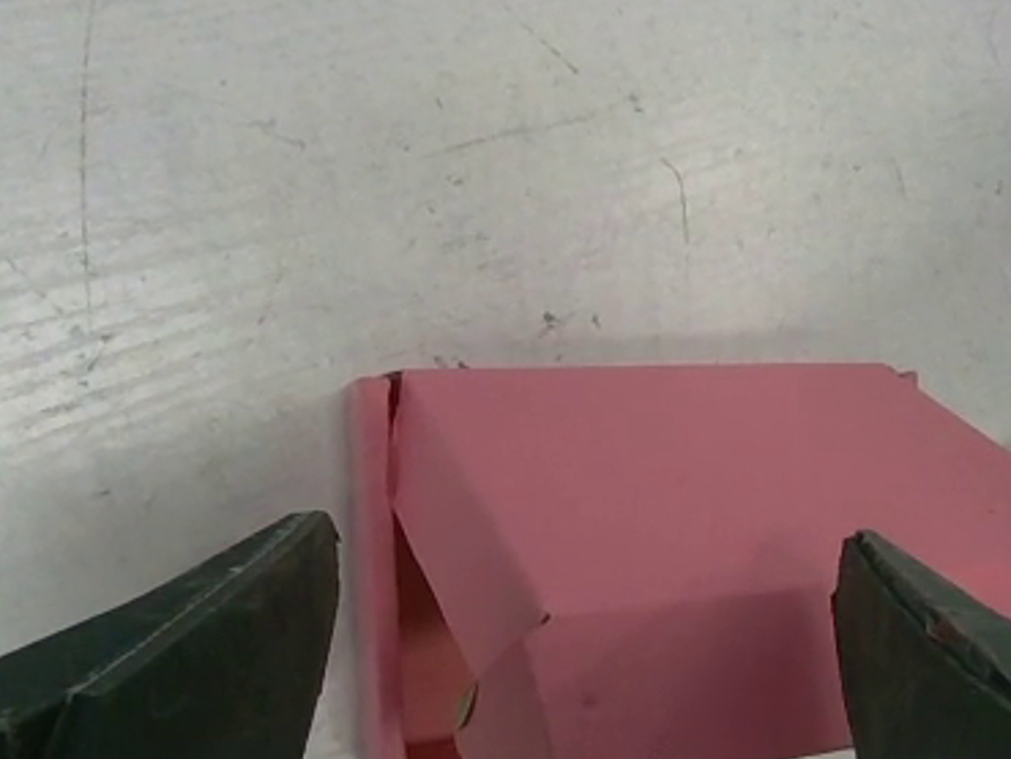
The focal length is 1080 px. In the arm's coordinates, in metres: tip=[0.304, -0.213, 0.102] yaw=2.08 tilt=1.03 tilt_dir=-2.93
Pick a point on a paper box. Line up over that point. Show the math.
Paper box: at (597, 550)
Spot straight below the gripper: (543, 544)
Error right in the picture ≈ 0.009 m
Error up in the picture ≈ 0.000 m
Picture right, in the arm's axes = (cos(yaw), sin(yaw)) = (cos(2.08), sin(2.08)) = (-0.487, 0.873)
Picture up, in the arm's axes = (-sin(yaw), cos(yaw)) = (-0.873, -0.487)
Move = error right × picture right + error up × picture up = 0.009 × (-0.487, 0.873) + 0.000 × (-0.873, -0.487) = (-0.004, 0.008) m
Goal = tip + move = (0.304, -0.213) + (-0.004, 0.008) = (0.300, -0.205) m
Distance to move = √((-0.004)² + 0.008²) = 0.009 m
Lined up before moving (within 0.02 m)? 0.009 < 0.02, so yes
